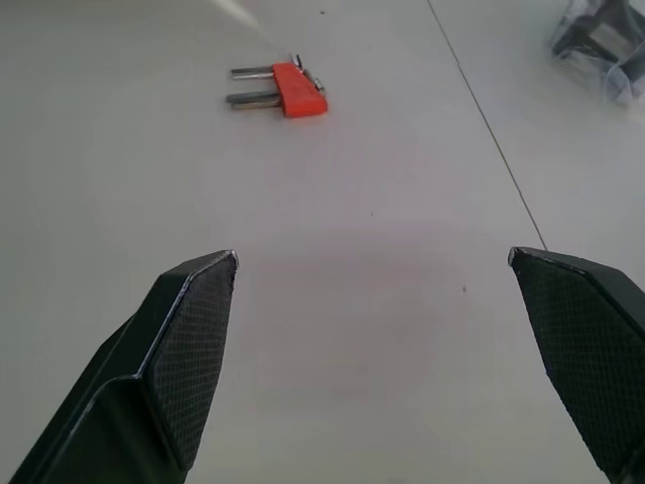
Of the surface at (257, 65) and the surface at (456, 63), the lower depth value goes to the surface at (257, 65).
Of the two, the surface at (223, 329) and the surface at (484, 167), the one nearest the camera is the surface at (223, 329).
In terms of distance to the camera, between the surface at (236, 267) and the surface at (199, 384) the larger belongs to the surface at (236, 267).
